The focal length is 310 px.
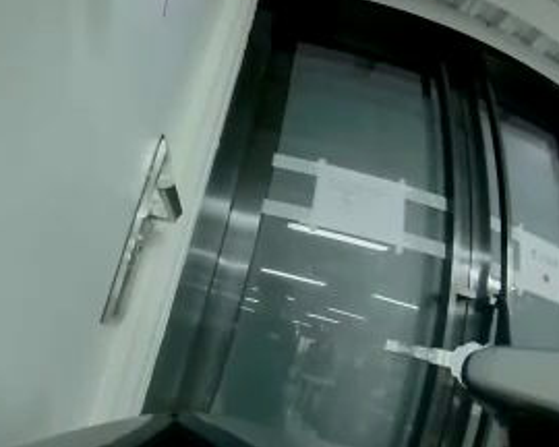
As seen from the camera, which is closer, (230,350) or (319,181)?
(230,350)

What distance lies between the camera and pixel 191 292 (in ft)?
2.799

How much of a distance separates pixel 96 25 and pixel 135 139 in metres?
0.182

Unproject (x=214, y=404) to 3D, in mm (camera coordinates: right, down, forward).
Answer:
(-166, 537, 822)

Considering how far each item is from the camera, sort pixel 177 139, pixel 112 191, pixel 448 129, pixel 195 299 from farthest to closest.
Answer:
1. pixel 448 129
2. pixel 195 299
3. pixel 177 139
4. pixel 112 191

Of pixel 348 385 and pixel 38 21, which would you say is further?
pixel 348 385

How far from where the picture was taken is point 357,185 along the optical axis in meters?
1.155

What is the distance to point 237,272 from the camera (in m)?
0.961

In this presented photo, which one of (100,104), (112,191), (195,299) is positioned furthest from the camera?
(195,299)

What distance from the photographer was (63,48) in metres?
0.205

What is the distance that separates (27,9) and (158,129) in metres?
0.338

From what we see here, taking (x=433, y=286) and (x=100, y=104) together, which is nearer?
(x=100, y=104)

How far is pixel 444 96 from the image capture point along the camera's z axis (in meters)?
1.383

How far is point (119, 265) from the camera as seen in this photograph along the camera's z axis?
432mm

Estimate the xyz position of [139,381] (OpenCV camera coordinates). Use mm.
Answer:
(-257, 311, 514)

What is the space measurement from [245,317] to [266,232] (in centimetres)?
28.2

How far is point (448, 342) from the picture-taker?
99.0 centimetres

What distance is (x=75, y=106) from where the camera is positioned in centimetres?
24.5

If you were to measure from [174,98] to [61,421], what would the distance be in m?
0.575

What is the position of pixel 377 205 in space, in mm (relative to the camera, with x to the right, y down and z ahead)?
(343, -63, 1140)

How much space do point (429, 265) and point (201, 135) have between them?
0.877 m

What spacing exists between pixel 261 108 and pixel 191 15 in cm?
68.6

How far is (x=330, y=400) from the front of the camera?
89.7cm
